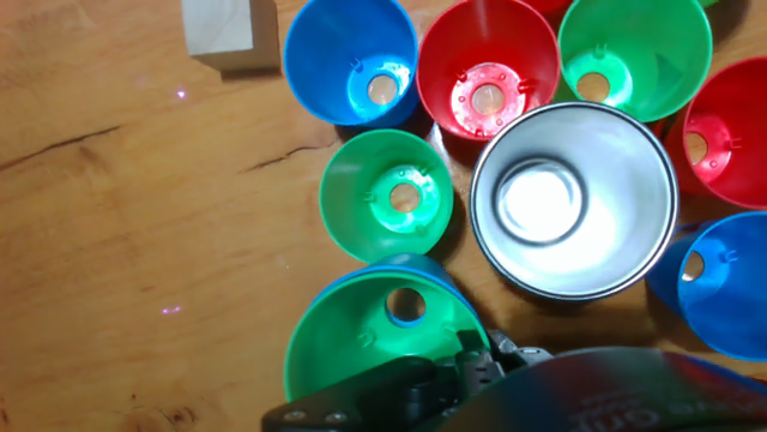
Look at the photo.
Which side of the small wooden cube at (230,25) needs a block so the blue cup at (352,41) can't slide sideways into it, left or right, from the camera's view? right
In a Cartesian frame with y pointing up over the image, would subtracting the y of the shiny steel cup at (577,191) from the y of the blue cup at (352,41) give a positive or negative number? positive
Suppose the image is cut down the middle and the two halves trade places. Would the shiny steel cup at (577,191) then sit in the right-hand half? no
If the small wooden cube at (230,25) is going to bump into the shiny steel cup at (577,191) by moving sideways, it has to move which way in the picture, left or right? right
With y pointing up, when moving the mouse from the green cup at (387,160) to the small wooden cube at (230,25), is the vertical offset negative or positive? positive
